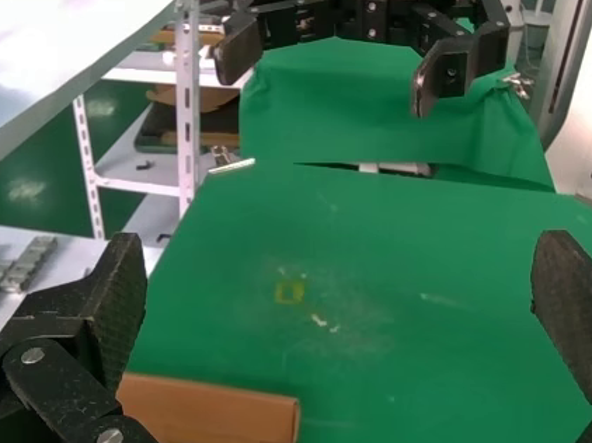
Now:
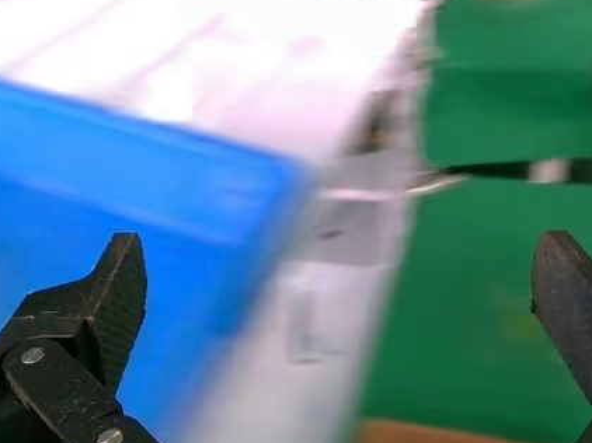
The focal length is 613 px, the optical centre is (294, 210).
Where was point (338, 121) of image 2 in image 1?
[82, 65]
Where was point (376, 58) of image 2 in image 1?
[141, 16]
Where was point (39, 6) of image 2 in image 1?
out of view
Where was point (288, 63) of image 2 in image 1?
[48, 10]
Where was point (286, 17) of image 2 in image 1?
out of view
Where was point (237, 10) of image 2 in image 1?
out of view
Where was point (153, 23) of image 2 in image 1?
out of view
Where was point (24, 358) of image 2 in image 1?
on the gripper
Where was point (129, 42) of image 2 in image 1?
out of view
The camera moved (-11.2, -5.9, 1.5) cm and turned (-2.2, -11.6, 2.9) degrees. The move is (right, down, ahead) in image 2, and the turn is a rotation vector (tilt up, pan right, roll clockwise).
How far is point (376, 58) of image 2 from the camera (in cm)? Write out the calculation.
Same point in image 1: (141, 16)
Lens distortion: small
With the camera's turn undone = (141, 16) rotated by (2.2, 11.6, -2.9) degrees = (257, 1)
Shift in x = 257 − 376 = -119 px
Pixels from centre = 257 − 294 = -37 px
Depth = (focal length × move right − pixels from centre × move ahead) / shift = (613 × (-11.2) − (-37) × 1.5) / (-119) = (-6865.6 − (-55.5)) / (-119) = -6810.1 / (-119) = 57.2 cm
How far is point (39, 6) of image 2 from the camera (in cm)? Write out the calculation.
Same point in image 1: out of view, so can't triangulate
Depth by eye ≈ 66.2 cm
